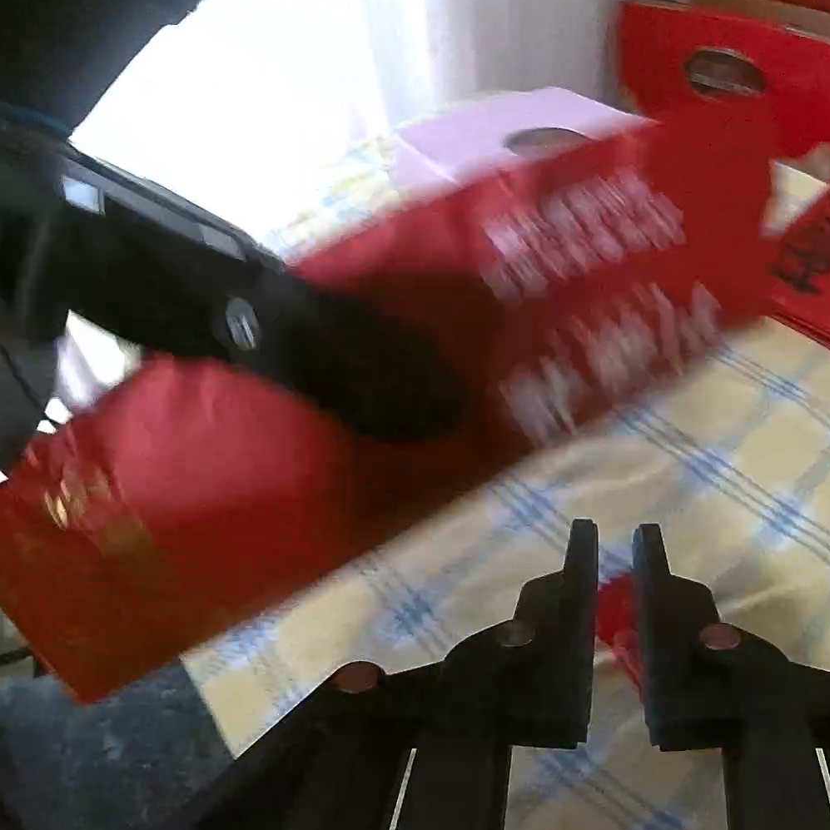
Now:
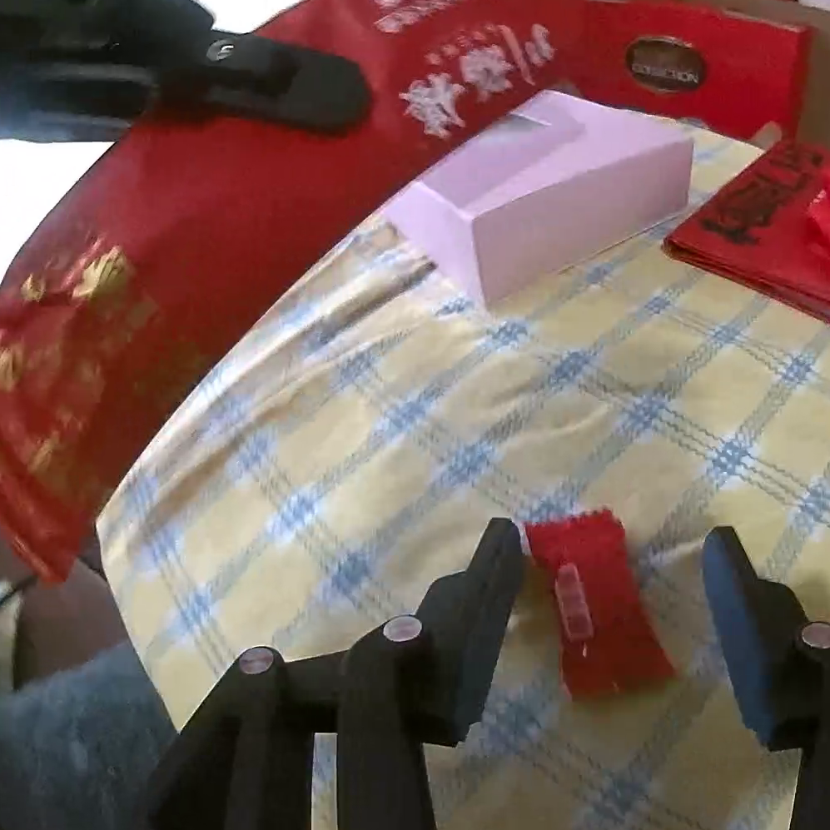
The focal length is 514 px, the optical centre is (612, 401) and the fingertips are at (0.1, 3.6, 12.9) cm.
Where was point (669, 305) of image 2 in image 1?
[733, 353]
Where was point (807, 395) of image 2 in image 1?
out of view
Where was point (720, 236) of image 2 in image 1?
[785, 283]
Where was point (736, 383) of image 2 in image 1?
[792, 440]
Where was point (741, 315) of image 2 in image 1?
[801, 368]
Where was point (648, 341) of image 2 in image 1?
[711, 392]
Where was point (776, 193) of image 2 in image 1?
out of view
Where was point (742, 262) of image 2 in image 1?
[805, 313]
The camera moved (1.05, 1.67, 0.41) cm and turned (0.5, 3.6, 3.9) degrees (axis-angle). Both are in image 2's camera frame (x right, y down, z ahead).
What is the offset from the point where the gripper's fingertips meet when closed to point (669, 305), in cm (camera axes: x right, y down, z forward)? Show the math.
In image 1: (733, 353)
Lens distortion: small
With the camera's turn undone = (733, 353) rotated by (-0.5, -3.6, -3.9) degrees = (696, 351)
Parallax in y = 351 - 305 = 46 px
Pixels from centre = 351 - 401 = -50 px
Depth = (focal length * move down - pixels from centre * move ahead) / parallax = (514 * 1.67 - (-50) * 0.41) / 46 = (858.38 - (-20.5)) / 46 = 878.88 / 46 = 19.1 cm
Right of the camera = (x - centre x) * depth / focal length = (669 - 612) * 19.1 / 514 = 2.1 cm
Down from the camera = (y - centre y) * depth / focal length = (305 - 401) * 19.1 / 514 = -3.6 cm
From the fingertips = (right, down, depth) - fingertips = (2.1, -3.6, 19.1) - (0.1, 3.6, 12.9) = (2.0, -7.2, 6.2) cm
Would closing now pinch that exact spot? no
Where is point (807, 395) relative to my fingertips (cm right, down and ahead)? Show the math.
In image 1: out of view, so can't triangulate
Depth by eye ~ 15.8 cm
Right of the camera ~ 6.3 cm
Down from the camera ~ -0.2 cm
From the fingertips = (right, down, depth) - fingertips = (6.3, -0.2, 15.8) - (0.1, 3.6, 12.9) = (6.2, -3.8, 2.9) cm
Would closing now pinch that exact spot? no
